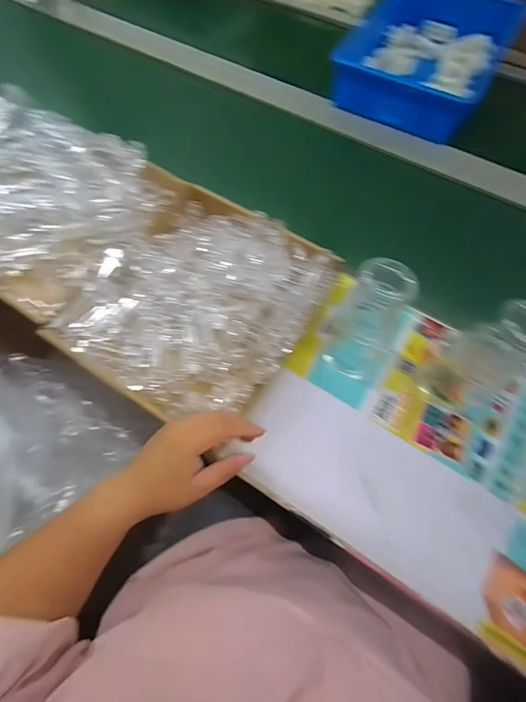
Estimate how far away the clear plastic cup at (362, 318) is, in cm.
43.0
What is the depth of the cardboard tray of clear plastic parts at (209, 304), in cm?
50.4
